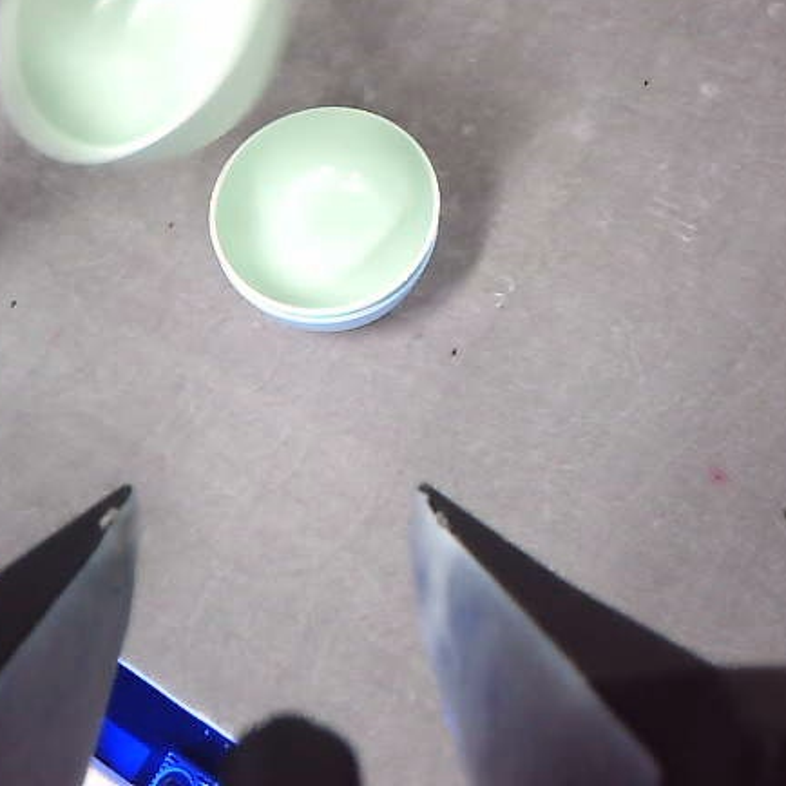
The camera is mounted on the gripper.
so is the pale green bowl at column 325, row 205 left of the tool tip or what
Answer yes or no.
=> No
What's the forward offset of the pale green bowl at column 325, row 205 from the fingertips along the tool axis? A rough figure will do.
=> Looking down the gripper's axis, the fingertips are behind the pale green bowl at column 325, row 205 by 43 centimeters.
